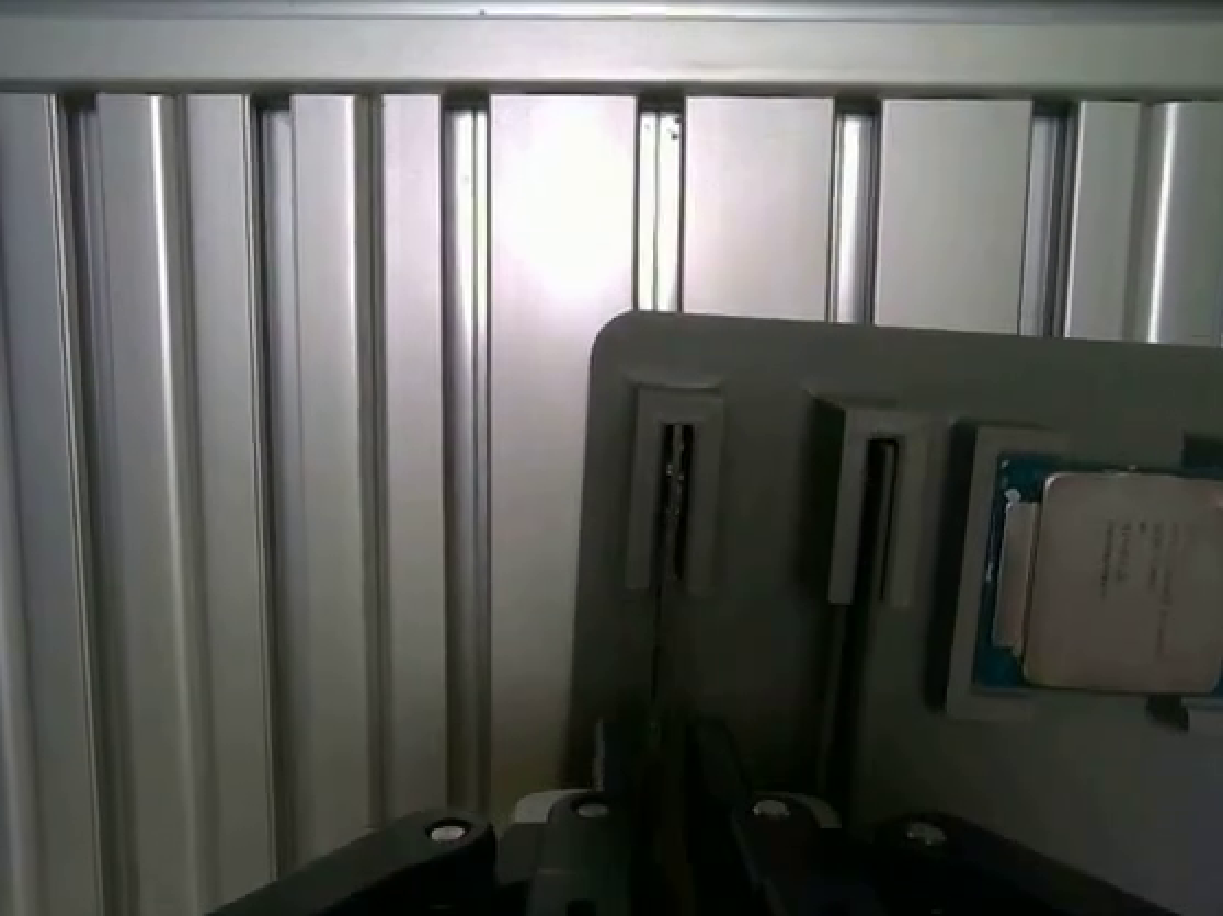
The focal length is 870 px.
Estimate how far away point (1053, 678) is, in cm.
16.0
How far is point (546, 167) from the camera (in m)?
0.17
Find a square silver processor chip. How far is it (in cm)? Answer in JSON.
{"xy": [1134, 577], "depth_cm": 15.6}
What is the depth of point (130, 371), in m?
0.18
